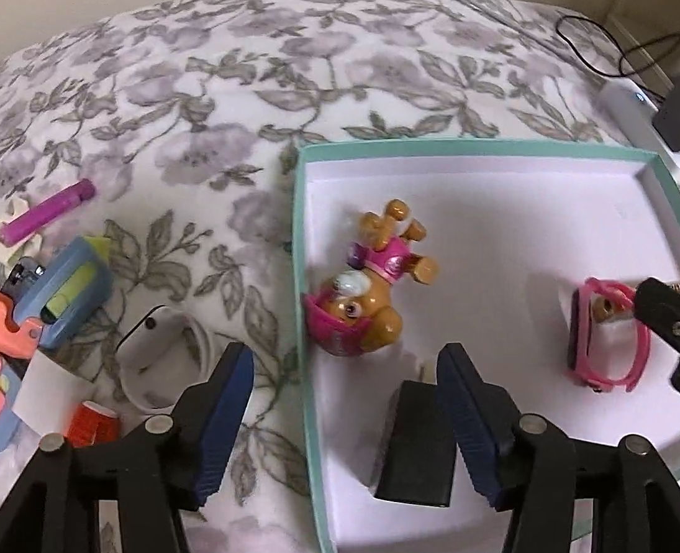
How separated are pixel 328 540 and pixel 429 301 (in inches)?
5.22

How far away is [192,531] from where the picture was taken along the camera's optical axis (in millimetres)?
153

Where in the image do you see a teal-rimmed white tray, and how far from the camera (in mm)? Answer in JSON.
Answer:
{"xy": [308, 385], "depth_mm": 167}

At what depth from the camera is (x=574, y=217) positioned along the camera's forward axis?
0.228m

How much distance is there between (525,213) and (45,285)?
30.3 cm

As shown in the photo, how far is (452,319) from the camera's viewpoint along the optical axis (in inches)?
7.86

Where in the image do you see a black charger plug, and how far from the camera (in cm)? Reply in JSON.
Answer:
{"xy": [414, 451], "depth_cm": 13.5}

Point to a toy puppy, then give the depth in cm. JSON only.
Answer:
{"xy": [362, 301], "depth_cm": 16.6}

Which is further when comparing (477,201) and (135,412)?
(477,201)

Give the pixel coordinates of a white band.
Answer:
[160, 355]

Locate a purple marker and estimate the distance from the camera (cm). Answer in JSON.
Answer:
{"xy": [48, 207], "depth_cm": 20.7}

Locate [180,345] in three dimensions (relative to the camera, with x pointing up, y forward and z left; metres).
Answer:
(-0.039, 0.195, 0.087)

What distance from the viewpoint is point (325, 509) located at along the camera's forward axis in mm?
146

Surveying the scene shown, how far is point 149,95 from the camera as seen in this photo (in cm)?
27.0

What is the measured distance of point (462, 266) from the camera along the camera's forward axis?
8.36 inches

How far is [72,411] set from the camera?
15.8cm

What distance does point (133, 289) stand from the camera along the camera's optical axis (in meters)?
0.208

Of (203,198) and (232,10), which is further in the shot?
(232,10)

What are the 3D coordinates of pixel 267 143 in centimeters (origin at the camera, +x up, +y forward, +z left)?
(9.2, 25.2, 5.1)

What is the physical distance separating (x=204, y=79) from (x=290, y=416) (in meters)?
0.269

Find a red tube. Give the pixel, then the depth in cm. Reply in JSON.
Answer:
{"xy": [93, 424], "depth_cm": 15.6}

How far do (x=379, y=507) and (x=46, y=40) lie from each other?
0.675m
